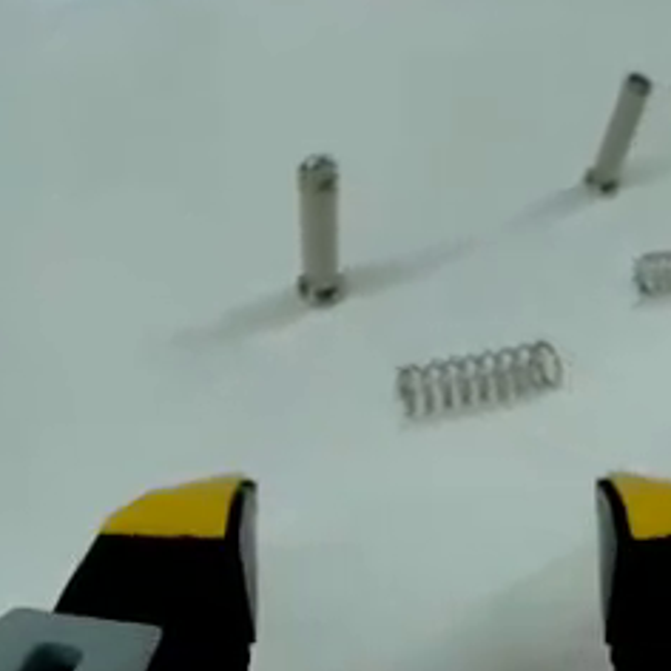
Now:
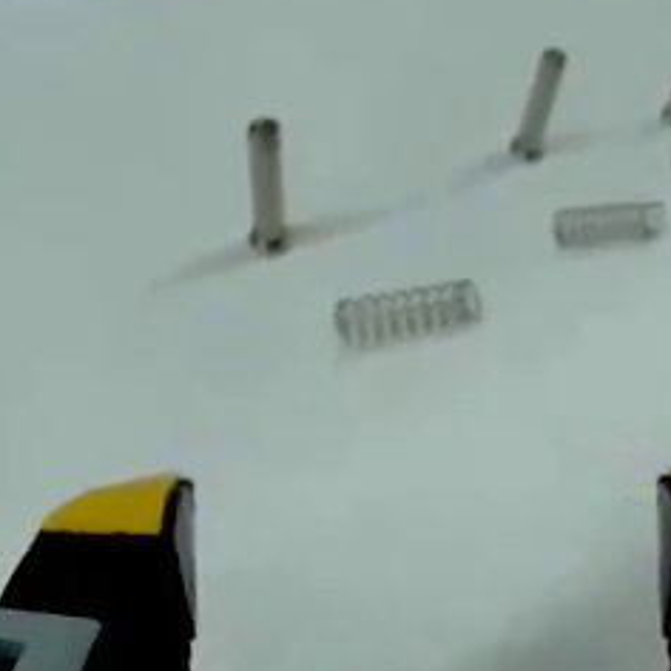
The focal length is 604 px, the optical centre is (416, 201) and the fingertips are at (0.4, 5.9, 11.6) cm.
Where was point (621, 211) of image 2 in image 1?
out of view
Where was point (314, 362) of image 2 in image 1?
[379, 432]
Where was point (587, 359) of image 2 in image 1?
out of view
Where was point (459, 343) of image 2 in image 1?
[538, 412]
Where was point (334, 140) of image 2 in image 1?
[389, 171]
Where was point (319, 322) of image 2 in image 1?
[382, 389]
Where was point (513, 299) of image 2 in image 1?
[594, 360]
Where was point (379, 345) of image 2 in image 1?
[449, 416]
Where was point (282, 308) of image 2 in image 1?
[339, 370]
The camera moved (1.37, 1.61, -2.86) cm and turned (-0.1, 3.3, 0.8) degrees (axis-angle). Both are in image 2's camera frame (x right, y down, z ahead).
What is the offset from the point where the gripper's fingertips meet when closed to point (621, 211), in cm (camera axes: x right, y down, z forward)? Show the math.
Match in image 1: out of view, so can't triangulate
Depth by eye: about 26.9 cm
Right of the camera: about 9.5 cm
Down from the camera: about 0.5 cm
Offset = (right, down, depth) - fingertips = (9.5, 0.5, 26.9) - (0.4, 5.9, 11.6) = (9.1, -5.4, 15.3) cm
Between the fingers? no
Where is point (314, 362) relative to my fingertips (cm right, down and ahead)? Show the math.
Match in image 1: (379, 432)
Lens distortion: too large to triangulate
Depth by eye: about 20.5 cm
Right of the camera: about -3.6 cm
Down from the camera: about 5.7 cm
Offset = (right, down, depth) - fingertips = (-3.6, 5.7, 20.5) - (0.4, 5.9, 11.6) = (-4.0, -0.2, 8.9) cm
Between the fingers? no
